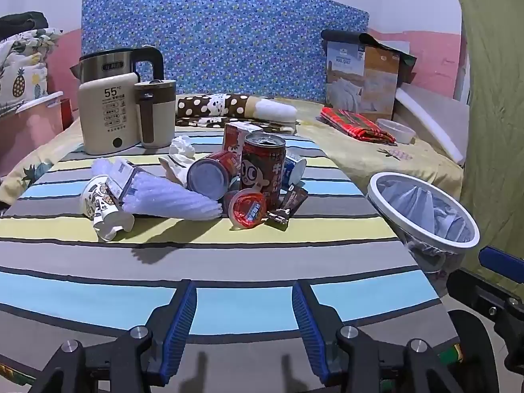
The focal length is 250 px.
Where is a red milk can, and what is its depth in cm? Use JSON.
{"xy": [263, 169], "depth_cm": 26.6}
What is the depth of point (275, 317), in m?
0.18
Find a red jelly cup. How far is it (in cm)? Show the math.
Pixel: (248, 207)
Opposite edges: (227, 214), (266, 203)
Size in pixels = √((266 − 227)² + (214 − 203)²) = 41 px
Physical size ≈ 4.4 cm
Distance from the camera = focal length × physical size ÷ size in pixels = 250 × 4.4 ÷ 41 = 26.8 cm
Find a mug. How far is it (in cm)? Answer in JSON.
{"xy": [155, 112], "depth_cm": 40.7}
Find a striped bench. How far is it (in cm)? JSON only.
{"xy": [89, 260], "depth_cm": 20.7}
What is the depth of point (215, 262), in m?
0.23
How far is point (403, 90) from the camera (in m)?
1.14
